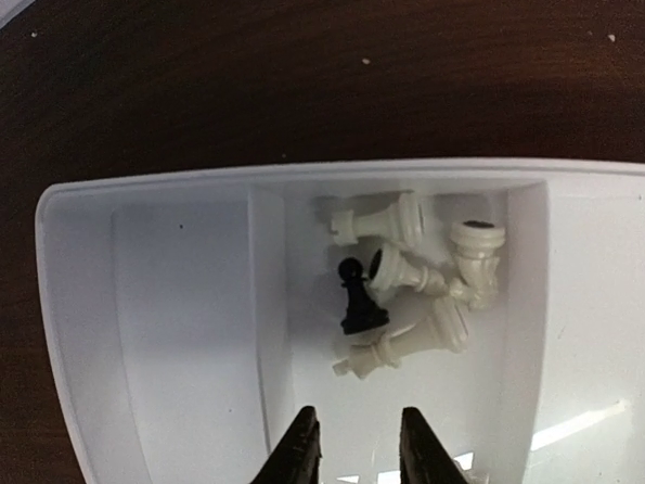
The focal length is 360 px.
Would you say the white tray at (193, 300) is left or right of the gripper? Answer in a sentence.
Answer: The white tray at (193, 300) lies to the gripper's left.
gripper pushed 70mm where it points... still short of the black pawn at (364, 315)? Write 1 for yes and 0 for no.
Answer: 0
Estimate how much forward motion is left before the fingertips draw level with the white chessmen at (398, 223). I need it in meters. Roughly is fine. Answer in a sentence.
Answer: The fingertips would draw level with the white chessmen at (398, 223) after a forward move of 0.04m.
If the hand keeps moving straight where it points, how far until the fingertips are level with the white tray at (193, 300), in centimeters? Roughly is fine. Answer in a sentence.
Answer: Along where the gripper points, the separation between its tips and the white tray at (193, 300) is 4cm.
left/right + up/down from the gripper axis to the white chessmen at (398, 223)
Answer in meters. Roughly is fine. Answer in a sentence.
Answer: In gripper coordinates, pointing the fingers straight at the white chessmen at (398, 223) calls for a shift of 0.01m to the right and 0.04m up.
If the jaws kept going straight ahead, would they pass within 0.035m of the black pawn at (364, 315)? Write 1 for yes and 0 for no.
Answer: 1
